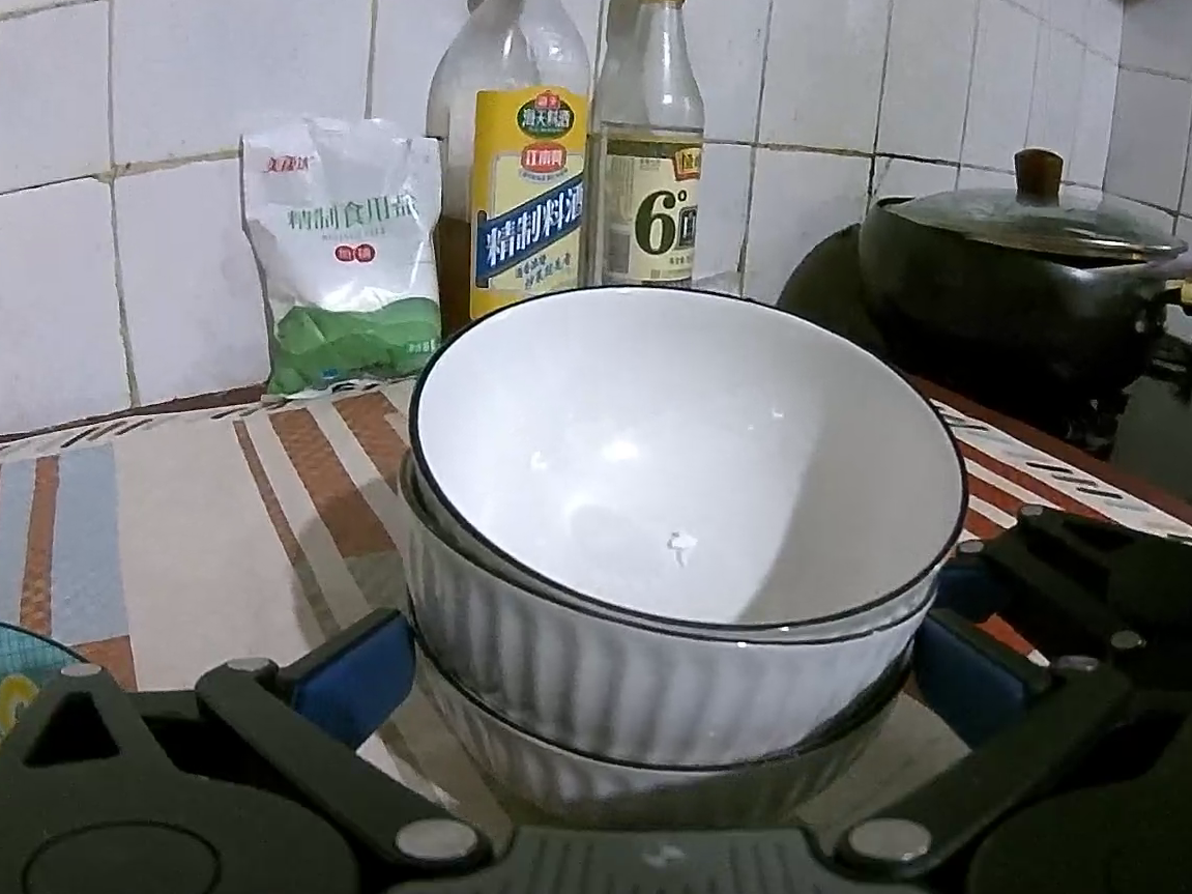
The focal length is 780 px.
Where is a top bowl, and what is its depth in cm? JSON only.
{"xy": [687, 457], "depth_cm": 20.6}
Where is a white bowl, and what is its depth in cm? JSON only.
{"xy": [635, 691], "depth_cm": 12.0}
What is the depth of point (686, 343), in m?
0.20
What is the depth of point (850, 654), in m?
0.12
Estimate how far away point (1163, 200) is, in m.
0.92
